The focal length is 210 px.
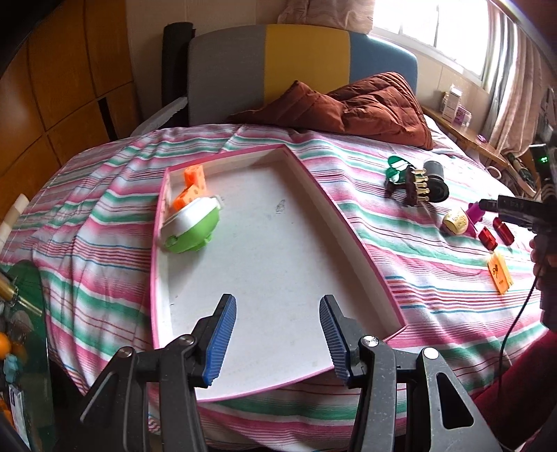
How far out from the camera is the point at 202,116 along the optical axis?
0.869 metres

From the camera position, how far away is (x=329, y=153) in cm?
33.9

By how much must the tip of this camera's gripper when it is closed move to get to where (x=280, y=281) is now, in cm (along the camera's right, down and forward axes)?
(0.4, 0.1, 6.6)

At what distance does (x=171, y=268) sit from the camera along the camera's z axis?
203 millimetres

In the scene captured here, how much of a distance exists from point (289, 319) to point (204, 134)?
0.422 metres

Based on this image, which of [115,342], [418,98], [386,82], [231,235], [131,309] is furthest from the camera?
[418,98]

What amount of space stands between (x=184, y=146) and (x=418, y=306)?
18.74 inches

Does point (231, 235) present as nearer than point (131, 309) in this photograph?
No

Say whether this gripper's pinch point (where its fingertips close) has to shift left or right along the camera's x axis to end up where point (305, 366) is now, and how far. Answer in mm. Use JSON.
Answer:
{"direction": "right", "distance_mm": 23}

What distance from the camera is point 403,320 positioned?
0.458 ft

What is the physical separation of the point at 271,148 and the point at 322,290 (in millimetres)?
230

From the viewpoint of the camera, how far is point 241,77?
739 mm

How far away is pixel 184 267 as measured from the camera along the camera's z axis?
0.204 metres

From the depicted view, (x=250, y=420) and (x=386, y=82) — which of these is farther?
(x=386, y=82)

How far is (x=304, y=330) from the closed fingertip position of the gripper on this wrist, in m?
0.058

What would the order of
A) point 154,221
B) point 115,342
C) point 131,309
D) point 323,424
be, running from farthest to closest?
point 154,221 → point 131,309 → point 115,342 → point 323,424

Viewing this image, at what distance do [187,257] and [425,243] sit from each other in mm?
294

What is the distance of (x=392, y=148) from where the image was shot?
40.9 centimetres

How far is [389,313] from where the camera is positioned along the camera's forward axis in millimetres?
156

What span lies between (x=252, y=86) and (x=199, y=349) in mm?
1026

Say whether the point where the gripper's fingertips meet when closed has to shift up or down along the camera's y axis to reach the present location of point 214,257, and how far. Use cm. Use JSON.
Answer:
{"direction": "up", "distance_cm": 2.0}

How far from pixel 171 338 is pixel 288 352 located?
10.1 cm

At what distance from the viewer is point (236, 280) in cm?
19.7

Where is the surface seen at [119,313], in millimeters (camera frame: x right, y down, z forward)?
(-161, 72, 168)

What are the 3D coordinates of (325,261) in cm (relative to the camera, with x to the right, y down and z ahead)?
(4.9, 1.9, 21.0)

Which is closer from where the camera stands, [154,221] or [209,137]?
[154,221]

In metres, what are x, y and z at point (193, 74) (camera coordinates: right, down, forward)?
(-0.392, -0.794, 0.717)
